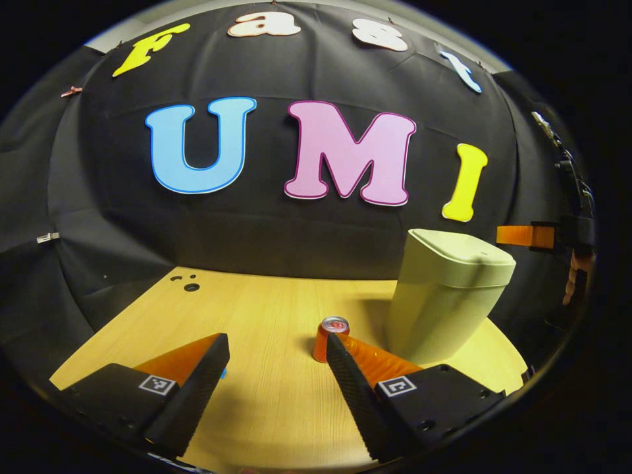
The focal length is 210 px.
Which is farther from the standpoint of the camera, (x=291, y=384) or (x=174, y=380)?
(x=291, y=384)

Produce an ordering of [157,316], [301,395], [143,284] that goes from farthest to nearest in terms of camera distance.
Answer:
[143,284]
[157,316]
[301,395]

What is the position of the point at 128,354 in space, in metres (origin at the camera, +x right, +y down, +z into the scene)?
(-0.406, 0.304, 0.260)

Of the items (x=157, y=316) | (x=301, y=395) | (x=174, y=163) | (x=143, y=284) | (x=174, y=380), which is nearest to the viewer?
(x=174, y=380)

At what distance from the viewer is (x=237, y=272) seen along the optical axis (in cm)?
70.8

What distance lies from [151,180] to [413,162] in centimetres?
79.2

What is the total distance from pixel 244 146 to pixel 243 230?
0.929 ft

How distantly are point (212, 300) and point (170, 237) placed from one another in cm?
29.3

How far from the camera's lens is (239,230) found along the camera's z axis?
0.616 m

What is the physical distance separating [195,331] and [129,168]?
61.9cm

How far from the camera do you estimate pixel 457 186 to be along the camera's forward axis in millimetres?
566

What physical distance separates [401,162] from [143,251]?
960 millimetres

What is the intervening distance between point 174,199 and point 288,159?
0.372 metres

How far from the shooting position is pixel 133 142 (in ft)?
1.397

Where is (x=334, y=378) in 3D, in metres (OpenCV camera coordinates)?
(0.049, 0.318, 0.336)

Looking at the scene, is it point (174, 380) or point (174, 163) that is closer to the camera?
point (174, 380)

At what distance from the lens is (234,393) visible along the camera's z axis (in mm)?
266

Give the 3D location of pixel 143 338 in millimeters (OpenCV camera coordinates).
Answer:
(-411, 284, 334)

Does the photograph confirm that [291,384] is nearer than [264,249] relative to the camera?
Yes

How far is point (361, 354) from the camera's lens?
0.116 meters

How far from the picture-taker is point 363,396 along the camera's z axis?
0.072m

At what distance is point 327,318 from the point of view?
0.390 m

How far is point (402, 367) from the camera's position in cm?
9.4
